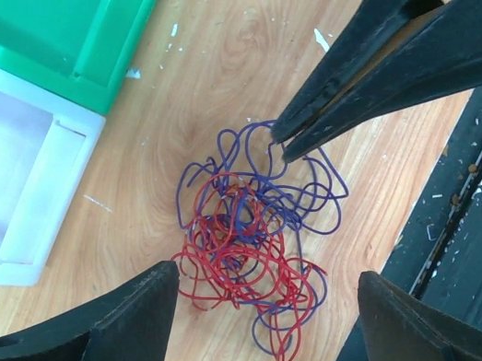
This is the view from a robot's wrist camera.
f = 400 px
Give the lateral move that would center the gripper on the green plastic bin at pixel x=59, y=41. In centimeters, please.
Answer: About 14.4 centimeters left, I think.
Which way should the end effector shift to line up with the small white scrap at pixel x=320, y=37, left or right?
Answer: Right, as far as I can tell.
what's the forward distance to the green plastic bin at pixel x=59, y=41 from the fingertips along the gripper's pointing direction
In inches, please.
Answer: 7.1 inches or so.
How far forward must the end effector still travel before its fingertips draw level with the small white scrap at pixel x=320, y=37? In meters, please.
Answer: Close to 0.200 meters.
